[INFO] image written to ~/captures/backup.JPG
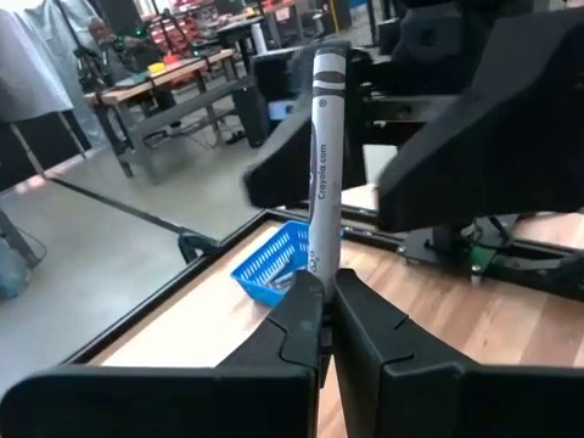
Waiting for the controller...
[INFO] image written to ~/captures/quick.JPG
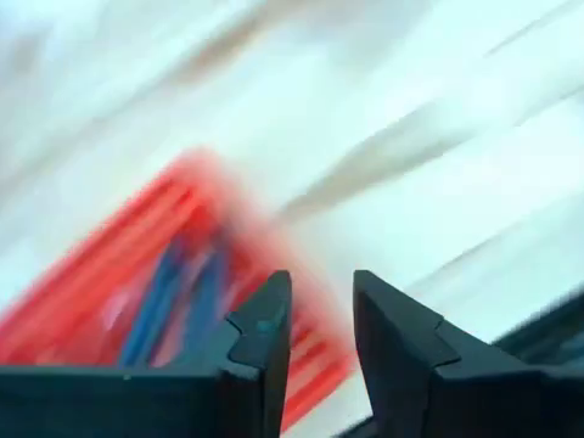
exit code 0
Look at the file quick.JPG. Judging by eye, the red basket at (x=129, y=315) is 20.6 cm from the camera.
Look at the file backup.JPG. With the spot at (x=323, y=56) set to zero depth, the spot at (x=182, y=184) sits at 333.2 cm.
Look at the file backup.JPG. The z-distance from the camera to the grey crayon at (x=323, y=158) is 9.8 cm.
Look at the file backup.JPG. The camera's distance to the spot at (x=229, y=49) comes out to 374.6 cm.
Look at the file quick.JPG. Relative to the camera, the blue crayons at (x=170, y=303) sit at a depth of 20.6 cm.
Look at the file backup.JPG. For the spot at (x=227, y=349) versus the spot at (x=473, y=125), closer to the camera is the spot at (x=473, y=125).
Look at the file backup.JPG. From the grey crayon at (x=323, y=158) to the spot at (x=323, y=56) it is 2.6 cm.
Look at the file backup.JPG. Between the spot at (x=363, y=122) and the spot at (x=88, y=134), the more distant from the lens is the spot at (x=88, y=134).
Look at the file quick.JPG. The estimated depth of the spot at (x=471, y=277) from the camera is 20.8 cm.
